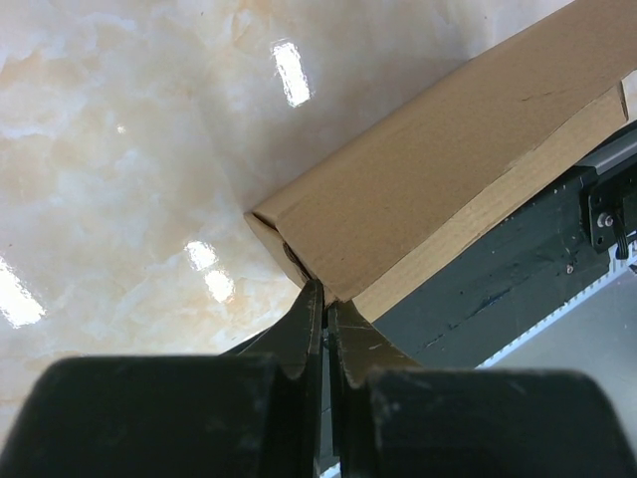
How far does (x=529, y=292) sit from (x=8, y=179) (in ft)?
1.217

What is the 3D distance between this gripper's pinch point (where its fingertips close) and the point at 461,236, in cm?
6.6

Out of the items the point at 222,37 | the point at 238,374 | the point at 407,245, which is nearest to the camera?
the point at 238,374

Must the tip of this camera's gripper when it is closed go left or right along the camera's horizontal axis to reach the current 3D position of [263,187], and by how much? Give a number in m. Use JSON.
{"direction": "left", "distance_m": 0.036}

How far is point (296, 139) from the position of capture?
0.226 metres

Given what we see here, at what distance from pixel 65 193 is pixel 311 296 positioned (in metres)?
0.144

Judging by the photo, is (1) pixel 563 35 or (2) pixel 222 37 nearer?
(1) pixel 563 35

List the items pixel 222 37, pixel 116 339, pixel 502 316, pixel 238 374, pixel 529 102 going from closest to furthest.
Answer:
1. pixel 238 374
2. pixel 529 102
3. pixel 222 37
4. pixel 116 339
5. pixel 502 316

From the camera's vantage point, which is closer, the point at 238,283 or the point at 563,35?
the point at 563,35

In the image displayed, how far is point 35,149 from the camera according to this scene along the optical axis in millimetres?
179

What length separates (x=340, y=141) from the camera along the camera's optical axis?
237mm

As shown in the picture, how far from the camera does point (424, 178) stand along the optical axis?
0.482 feet

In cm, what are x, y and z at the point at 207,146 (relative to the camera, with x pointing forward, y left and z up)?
(20.8, 6.2, 5.0)

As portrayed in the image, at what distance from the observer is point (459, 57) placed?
25.4cm

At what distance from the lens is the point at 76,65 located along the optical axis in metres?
0.176

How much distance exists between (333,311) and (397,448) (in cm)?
8.0

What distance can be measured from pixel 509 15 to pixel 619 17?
118mm

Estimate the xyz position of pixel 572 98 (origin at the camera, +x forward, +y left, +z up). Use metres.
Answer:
(0.145, -0.094, 0.053)

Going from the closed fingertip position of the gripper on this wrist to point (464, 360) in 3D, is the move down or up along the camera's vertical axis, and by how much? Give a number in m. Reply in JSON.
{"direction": "down", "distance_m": 0.084}

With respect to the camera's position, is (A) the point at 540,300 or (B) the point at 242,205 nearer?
(B) the point at 242,205

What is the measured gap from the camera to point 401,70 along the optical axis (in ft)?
0.788

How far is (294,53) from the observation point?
0.212 m

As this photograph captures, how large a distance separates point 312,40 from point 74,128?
0.130m

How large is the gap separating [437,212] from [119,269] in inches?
6.58

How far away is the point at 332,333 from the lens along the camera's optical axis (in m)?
0.094

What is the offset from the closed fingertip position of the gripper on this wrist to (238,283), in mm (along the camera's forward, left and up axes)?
(87, 53, -7)

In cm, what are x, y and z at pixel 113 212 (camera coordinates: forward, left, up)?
(19.9, 10.8, 1.4)
